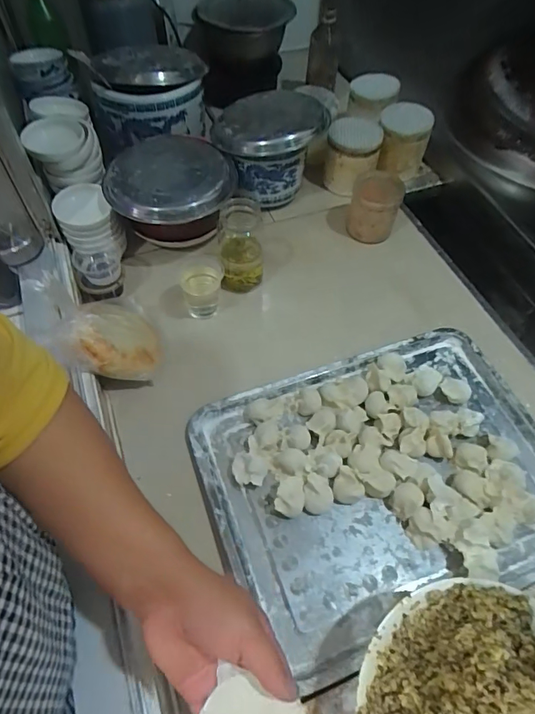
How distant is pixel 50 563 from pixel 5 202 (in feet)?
1.580

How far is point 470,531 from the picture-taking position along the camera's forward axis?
1.621 ft

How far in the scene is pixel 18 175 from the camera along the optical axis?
1.922 feet

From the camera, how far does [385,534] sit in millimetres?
530

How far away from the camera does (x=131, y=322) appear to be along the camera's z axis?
0.610 meters

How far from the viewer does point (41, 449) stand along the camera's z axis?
33.3 cm

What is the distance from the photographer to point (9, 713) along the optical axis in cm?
30.2

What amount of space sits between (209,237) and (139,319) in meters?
0.206

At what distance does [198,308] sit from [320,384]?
0.740 ft

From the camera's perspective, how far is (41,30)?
2.577 feet

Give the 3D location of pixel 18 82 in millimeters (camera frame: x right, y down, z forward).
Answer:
(-420, -462, 764)

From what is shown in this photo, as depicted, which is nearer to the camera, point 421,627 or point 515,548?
point 421,627

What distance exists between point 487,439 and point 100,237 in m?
0.624

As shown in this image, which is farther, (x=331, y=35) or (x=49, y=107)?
(x=331, y=35)

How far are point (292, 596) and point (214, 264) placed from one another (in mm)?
441

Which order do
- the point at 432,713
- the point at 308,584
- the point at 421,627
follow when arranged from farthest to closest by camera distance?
the point at 308,584 > the point at 421,627 > the point at 432,713

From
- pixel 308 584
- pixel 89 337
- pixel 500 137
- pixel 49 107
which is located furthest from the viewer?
pixel 500 137

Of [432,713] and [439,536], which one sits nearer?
[432,713]

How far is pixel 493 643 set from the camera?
340 mm

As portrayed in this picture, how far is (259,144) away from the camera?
2.319 feet

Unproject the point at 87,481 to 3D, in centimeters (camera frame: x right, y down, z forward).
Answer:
(-13.5, 9.3, 33.9)

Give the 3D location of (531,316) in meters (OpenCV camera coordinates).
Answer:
(0.469, -0.072, 0.805)

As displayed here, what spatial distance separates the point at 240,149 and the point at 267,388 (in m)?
0.384
